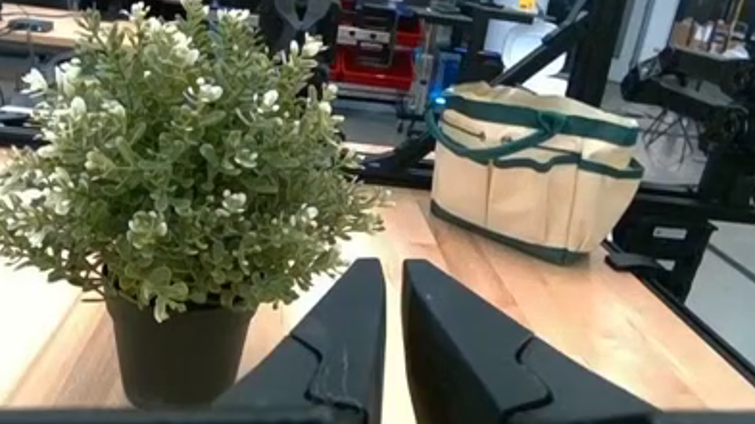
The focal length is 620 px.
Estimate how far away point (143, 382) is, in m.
0.332
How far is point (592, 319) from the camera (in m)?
0.521
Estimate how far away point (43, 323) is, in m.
0.411
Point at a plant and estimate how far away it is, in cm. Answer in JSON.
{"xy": [183, 204], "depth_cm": 25.4}
